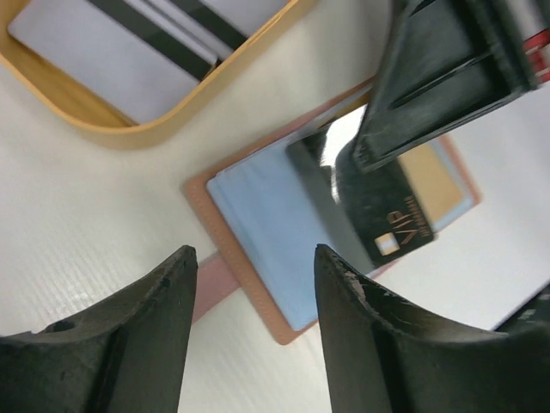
Question: Say whether the black card at <370, 207> is located less than 4 inches from the camera that shot this.
Answer: No.

Question: What's the camera-distance offset of pixel <292, 204> beyond pixel <137, 319>? Report lengths in inches.
Answer: Approximately 5.1 inches.

Question: Estimate the real-world distance between the open wallet at <214, 277> and the black card at <370, 207>. Report lengths in inches.
Answer: Approximately 3.7 inches.

Question: The open wallet at <214, 277> — depth? Report lengths in inches.
Answer: Approximately 7.8 inches.

Question: Work out how far pixel <100, 332> is from the camera's viewpoint. Report lengths in inches.
Answer: Approximately 2.6 inches.

